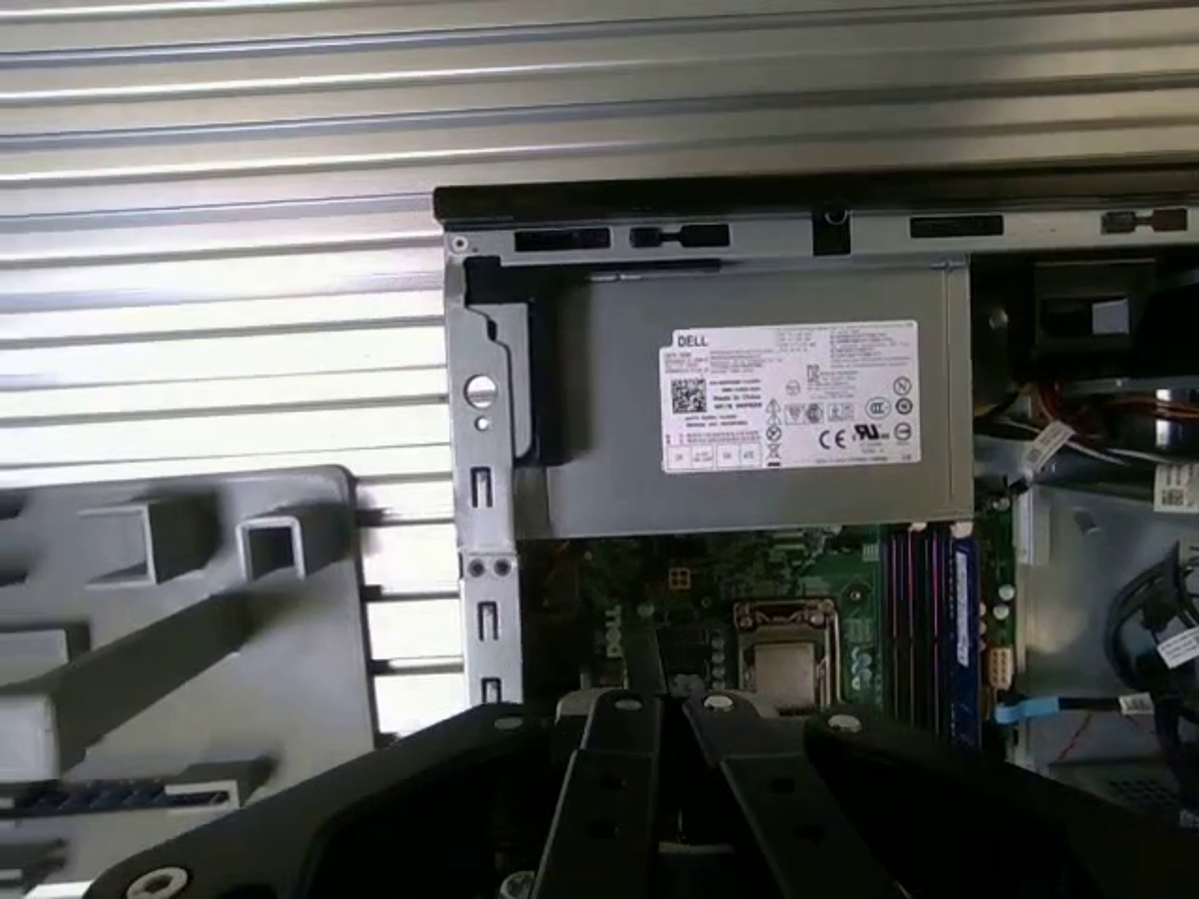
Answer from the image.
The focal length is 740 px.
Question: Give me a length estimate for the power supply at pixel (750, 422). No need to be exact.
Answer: 5in.

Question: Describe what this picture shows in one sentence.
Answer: A black gripper is above an open Dell desktop computer, with its power supply and green motherboard exposed, on a ridged metal surface next to a grey fixture.

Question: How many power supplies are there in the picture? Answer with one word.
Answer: One

